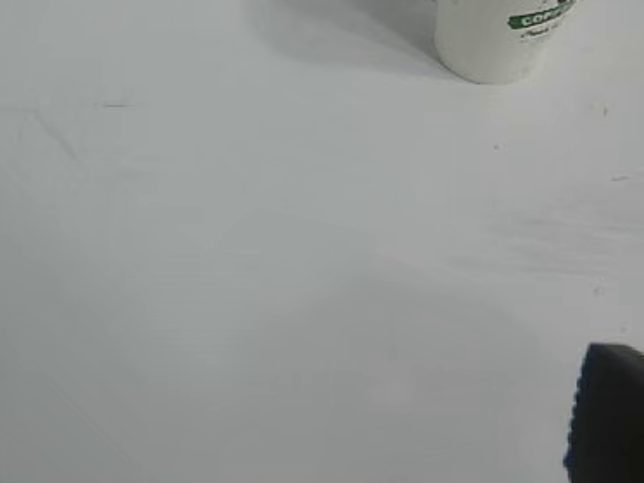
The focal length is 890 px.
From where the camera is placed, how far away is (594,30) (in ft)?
1.637

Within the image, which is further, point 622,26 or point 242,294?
point 622,26

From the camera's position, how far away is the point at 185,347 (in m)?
0.378

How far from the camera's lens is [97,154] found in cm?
42.6

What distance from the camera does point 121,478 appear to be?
1.139 feet

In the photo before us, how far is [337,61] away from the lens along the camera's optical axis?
471 millimetres

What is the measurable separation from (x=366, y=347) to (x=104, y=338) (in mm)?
112

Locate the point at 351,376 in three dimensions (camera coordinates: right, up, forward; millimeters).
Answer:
(12, -57, 377)

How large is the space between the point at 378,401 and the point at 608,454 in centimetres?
25.9

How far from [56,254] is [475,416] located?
0.195m

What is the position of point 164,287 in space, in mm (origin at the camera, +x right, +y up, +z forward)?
(-70, -20, 392)

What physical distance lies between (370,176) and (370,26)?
10.1 cm

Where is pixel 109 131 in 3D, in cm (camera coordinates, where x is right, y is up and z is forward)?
(-10.5, 5.4, 43.4)

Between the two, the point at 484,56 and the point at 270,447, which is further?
the point at 484,56

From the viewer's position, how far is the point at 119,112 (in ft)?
1.445

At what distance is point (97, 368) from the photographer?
1.214 feet

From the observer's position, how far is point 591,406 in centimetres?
12.2

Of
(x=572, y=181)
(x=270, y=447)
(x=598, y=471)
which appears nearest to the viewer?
(x=598, y=471)

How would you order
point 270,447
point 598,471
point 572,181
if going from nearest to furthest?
point 598,471
point 270,447
point 572,181

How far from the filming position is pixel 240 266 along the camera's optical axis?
0.401 meters

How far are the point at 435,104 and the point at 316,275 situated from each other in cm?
12.1

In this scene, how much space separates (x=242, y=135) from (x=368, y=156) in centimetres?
6.3
